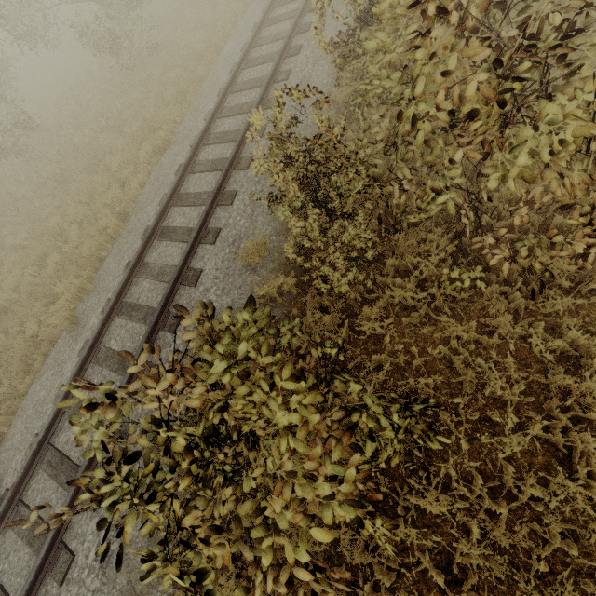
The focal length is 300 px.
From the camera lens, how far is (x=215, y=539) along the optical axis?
209cm

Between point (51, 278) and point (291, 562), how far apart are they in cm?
1106

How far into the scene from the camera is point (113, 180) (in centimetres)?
1027

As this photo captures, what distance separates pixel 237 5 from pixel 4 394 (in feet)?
53.5

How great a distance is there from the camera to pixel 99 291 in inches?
303

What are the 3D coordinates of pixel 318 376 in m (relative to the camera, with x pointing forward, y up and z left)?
(3.03, -0.80, -0.20)

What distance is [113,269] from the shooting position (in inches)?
310

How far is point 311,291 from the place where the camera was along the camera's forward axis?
538 cm

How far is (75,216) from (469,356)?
39.6 ft

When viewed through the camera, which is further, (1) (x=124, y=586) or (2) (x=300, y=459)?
(1) (x=124, y=586)

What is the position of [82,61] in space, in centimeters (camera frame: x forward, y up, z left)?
(1820, 1442, 1317)

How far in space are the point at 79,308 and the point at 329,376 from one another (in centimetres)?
686

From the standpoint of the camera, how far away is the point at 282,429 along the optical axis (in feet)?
8.20

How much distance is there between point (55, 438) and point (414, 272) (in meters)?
7.66

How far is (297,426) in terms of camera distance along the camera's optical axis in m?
2.75

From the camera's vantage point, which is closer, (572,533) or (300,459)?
(300,459)

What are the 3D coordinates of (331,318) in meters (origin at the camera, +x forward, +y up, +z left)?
(5.02, -0.34, -0.57)

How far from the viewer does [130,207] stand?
8898 mm

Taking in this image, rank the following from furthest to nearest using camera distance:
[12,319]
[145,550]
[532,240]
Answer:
[12,319], [532,240], [145,550]

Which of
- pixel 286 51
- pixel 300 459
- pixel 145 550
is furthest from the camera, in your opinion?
pixel 286 51

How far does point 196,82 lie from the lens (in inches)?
452

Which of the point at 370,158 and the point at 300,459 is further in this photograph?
the point at 370,158

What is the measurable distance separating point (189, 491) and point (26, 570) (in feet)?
16.5
